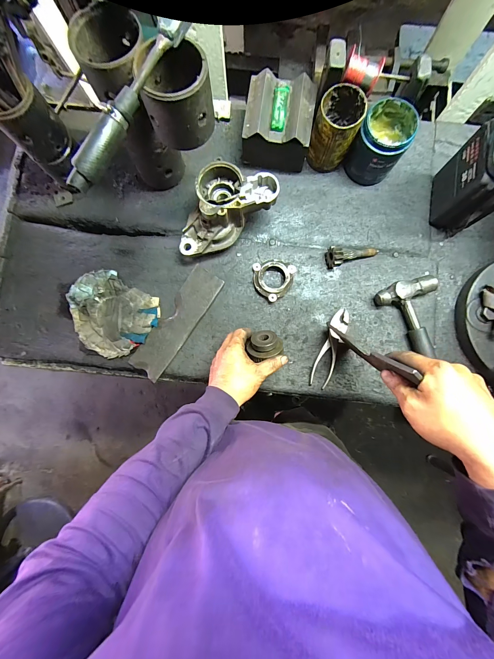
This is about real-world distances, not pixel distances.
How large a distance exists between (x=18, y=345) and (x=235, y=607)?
57.2 centimetres

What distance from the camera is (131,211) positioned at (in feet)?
1.79

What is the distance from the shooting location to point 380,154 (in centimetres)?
45.9

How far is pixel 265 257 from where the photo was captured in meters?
0.53

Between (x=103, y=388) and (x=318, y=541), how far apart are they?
1.32 meters

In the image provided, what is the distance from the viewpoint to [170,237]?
546 mm

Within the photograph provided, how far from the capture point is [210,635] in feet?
0.46

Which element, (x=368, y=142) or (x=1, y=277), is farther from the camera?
(x=1, y=277)

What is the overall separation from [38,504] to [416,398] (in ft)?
5.51

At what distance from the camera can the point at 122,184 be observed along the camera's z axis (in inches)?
21.41

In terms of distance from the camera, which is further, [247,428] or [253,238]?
[253,238]

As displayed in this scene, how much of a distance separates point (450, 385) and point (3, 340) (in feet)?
2.34

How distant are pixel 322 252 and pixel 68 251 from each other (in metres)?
0.51

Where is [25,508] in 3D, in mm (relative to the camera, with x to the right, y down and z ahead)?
(-1017, 822, 1232)

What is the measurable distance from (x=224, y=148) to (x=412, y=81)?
13.14 inches

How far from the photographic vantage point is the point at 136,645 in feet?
0.46

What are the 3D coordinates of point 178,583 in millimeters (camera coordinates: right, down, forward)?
(-44, 163, 172)

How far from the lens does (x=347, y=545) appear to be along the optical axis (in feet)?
0.69

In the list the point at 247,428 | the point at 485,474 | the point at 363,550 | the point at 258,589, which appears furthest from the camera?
the point at 247,428

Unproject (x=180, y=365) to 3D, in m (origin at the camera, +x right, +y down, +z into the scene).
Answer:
(-0.128, 0.070, 0.516)

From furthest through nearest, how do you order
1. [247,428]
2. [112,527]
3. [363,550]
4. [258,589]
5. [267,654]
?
[247,428]
[112,527]
[363,550]
[258,589]
[267,654]

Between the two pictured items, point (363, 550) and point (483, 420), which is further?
point (483, 420)

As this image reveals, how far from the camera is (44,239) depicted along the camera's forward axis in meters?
0.54
